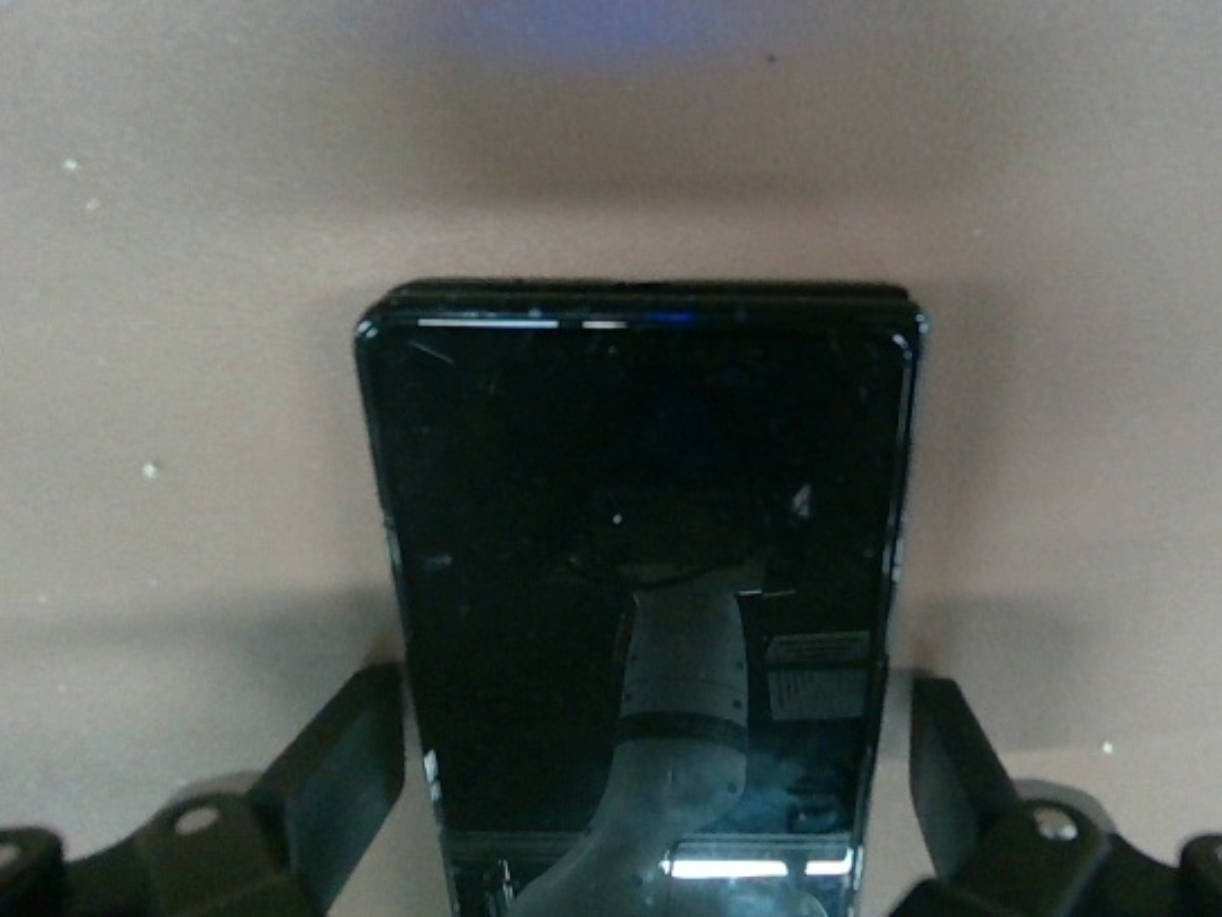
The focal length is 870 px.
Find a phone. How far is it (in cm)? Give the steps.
Pixel: (641, 479)
Edges: (398, 598), (890, 598)
Span in pixels = 890 - 398 = 492 px
Real span ≈ 7.0 cm
Distance = focal length * real span / span in pixels = 870 * 7.0 / 492 = 12.4 cm
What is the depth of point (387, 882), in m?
0.162
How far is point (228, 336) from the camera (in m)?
0.114
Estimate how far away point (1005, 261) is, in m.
0.112
